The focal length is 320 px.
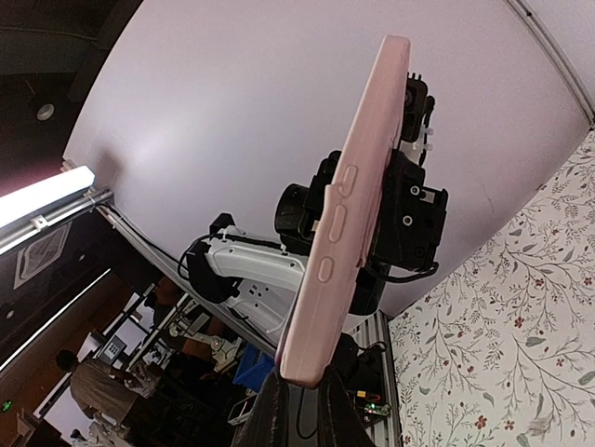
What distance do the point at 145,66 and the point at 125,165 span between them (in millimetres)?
250

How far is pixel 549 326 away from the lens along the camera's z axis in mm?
335

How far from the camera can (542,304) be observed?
37.1 cm

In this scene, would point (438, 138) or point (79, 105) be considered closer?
point (438, 138)

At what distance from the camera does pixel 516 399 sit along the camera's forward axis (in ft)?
0.998

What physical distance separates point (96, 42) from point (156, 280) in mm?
2288

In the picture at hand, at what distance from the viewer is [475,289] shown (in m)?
0.529

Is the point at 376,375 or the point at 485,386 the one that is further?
the point at 376,375

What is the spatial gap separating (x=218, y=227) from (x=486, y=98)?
58.3 centimetres

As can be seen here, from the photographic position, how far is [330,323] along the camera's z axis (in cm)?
9.0

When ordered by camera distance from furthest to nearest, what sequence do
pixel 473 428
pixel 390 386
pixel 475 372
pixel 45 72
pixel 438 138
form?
pixel 45 72
pixel 438 138
pixel 390 386
pixel 475 372
pixel 473 428

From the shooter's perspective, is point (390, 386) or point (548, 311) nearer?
point (548, 311)

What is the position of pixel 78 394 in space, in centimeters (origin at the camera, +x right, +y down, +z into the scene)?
(-193.5, 150.9, 203.1)

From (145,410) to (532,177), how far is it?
10.198 ft

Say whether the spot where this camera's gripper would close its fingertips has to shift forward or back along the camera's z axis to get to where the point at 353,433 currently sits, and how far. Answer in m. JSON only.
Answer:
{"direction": "back", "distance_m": 0.035}

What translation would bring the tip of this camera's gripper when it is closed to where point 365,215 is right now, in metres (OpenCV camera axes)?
(0.020, -0.054, 0.005)

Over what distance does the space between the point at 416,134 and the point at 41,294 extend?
5242mm

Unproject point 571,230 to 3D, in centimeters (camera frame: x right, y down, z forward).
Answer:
(46.0, 1.4, 39.9)

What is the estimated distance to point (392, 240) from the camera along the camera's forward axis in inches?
7.25

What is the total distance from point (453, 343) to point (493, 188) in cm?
35.3

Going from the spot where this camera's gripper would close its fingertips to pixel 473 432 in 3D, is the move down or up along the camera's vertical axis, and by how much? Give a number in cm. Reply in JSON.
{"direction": "down", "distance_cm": 23.3}

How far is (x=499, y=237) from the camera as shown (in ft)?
1.847

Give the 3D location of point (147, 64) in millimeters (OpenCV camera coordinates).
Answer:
(-348, -360, 610)

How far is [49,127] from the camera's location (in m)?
1.921

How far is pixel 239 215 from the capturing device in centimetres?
71.6

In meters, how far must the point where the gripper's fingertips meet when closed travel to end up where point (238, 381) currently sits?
0.883

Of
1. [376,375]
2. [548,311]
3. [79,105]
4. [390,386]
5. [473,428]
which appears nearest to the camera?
[473,428]
